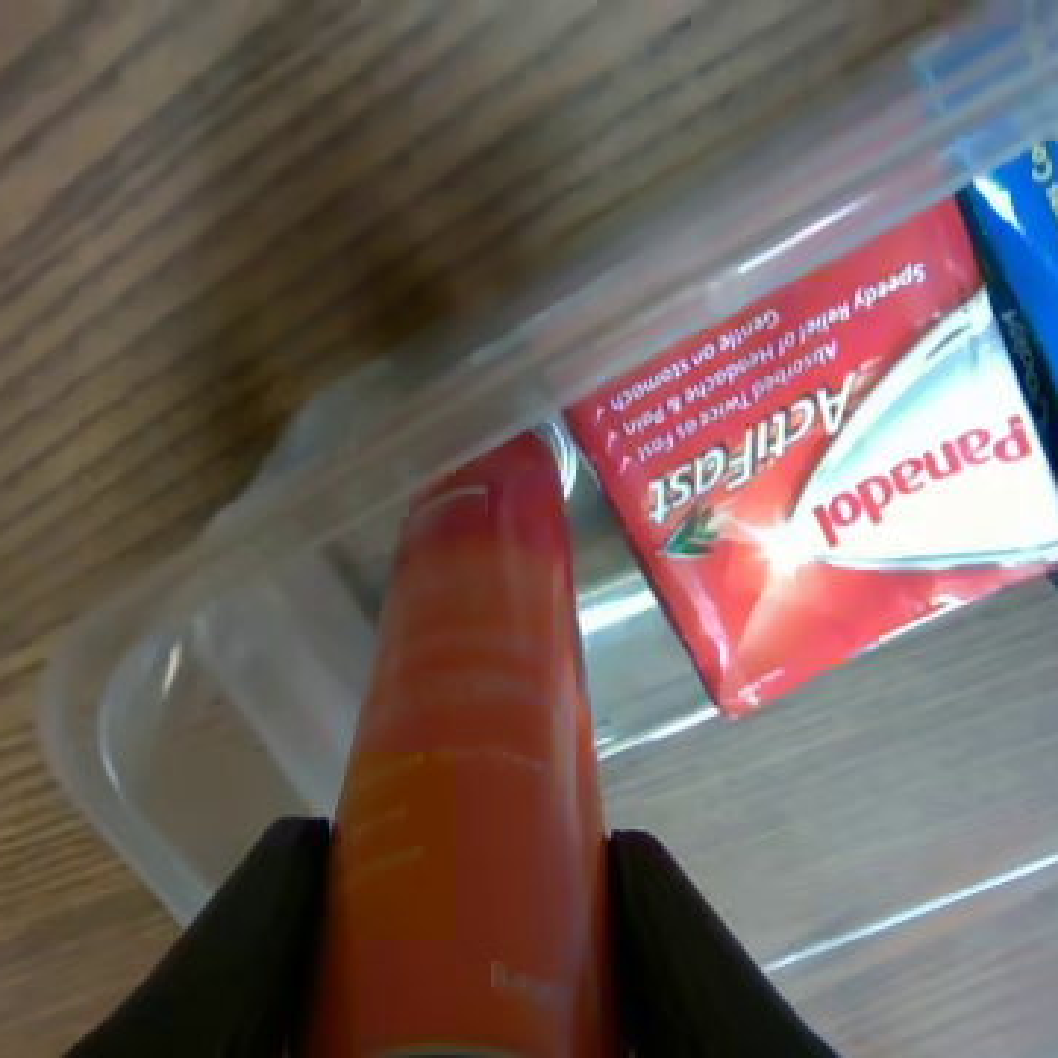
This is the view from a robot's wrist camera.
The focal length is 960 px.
Q1. How wide is the red box from the gripper's point of view in m?
A1. 0.069 m

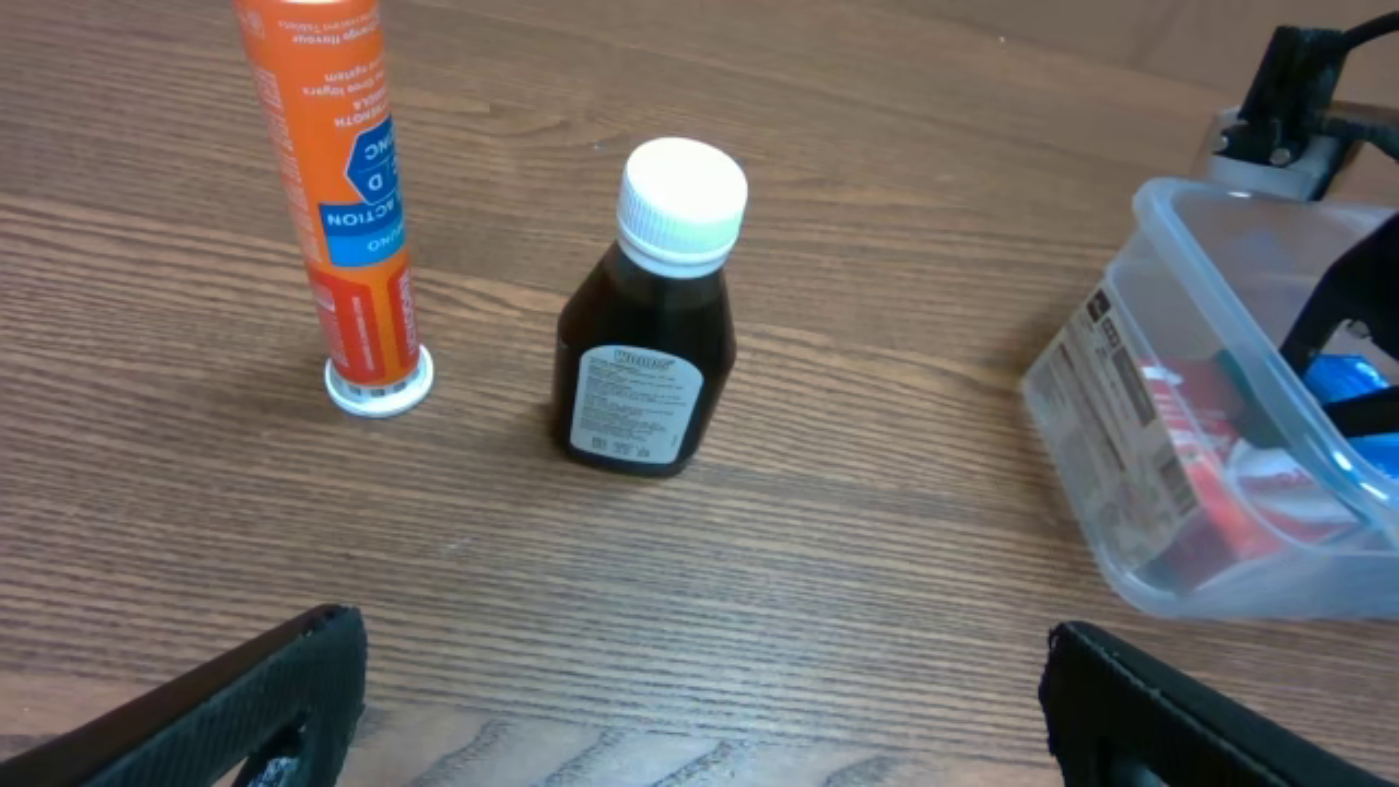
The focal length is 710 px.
Q2. How wide is the white cap at pixel column 683, row 200 from the gripper's point of view in m?
A2. 0.028 m

